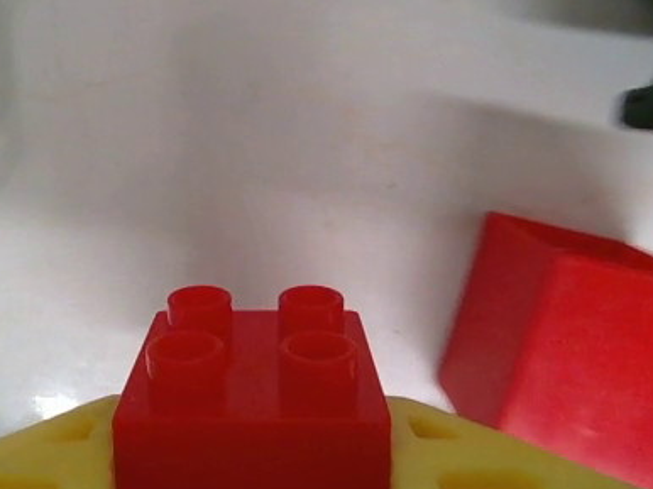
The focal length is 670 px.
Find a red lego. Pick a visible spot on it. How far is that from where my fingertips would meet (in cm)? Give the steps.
Where the fingertips would meet: at (255, 436), depth ≈ 9.4 cm
Red lego: at (252, 418), depth ≈ 6.8 cm
Ahead = object depth - fingertip depth = 6.8 - 9.4 = -2.6 cm
Right of the fingertips ≈ -0.1 cm
Down from the fingertips ≈ -1.1 cm
Distance = sqrt(ahead^2 + right^2 + down^2) = sqrt((-2.6)^2 + (-0.1)^2 + (-1.1)^2) = 2.8 cm
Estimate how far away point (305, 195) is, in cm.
13.3
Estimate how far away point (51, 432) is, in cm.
8.1
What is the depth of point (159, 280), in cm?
13.6
